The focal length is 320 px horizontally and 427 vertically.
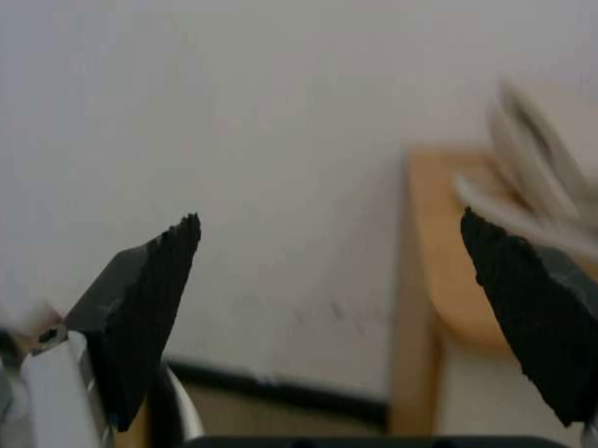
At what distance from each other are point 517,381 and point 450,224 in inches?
4.93

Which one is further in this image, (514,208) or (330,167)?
(330,167)

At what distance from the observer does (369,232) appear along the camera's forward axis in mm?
582

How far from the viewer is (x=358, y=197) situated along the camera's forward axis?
1.863 ft

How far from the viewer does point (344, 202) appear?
1.892 ft

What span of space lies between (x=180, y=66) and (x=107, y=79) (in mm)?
156

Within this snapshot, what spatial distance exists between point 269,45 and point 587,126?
16.73 inches

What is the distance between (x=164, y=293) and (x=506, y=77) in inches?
21.09

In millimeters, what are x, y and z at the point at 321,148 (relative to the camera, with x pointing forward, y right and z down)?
(559, 39, -98)

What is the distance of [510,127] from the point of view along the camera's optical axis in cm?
35.5

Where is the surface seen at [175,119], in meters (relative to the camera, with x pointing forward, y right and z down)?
(0.606, -0.230, -0.147)

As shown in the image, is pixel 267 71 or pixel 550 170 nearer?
pixel 550 170

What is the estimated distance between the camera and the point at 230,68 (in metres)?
0.556

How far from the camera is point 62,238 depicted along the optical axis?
76.2 centimetres

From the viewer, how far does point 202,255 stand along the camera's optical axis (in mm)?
680

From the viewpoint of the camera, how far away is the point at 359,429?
70.5 cm

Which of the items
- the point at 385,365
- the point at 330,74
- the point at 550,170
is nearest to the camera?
the point at 550,170

